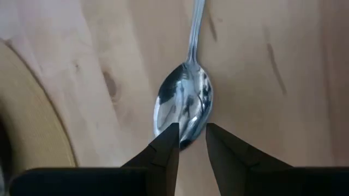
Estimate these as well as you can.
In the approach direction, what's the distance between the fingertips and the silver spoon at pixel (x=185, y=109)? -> To be level with the silver spoon at pixel (x=185, y=109), the gripper must still advance 12mm.
